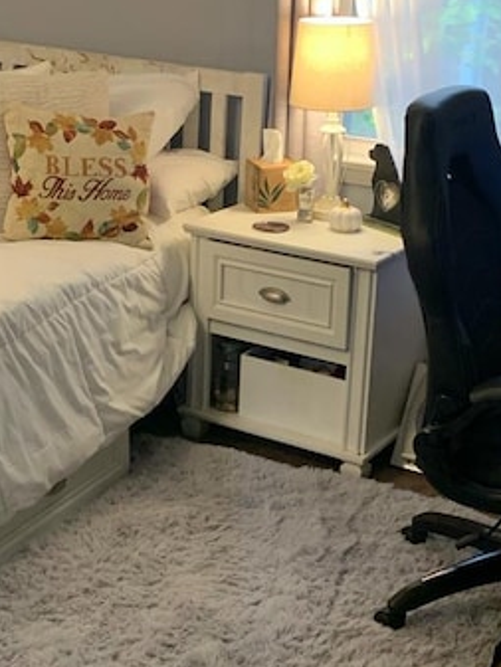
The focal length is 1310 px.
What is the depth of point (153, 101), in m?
3.78
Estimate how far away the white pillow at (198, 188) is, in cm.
375.8
